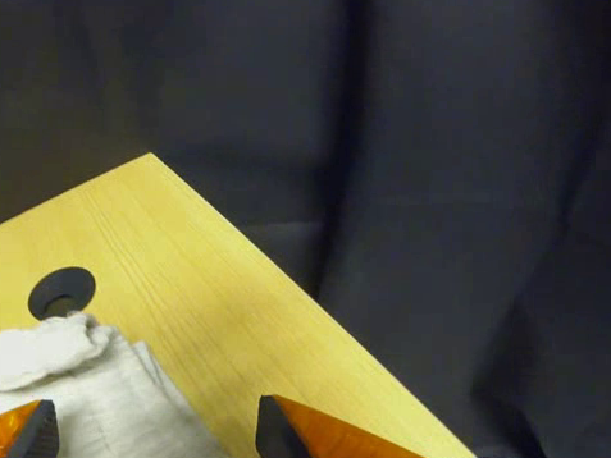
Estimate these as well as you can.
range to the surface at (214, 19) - 308 mm.
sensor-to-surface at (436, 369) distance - 512 mm.
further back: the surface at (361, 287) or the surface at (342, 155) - The surface at (361, 287).
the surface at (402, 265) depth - 447 mm.
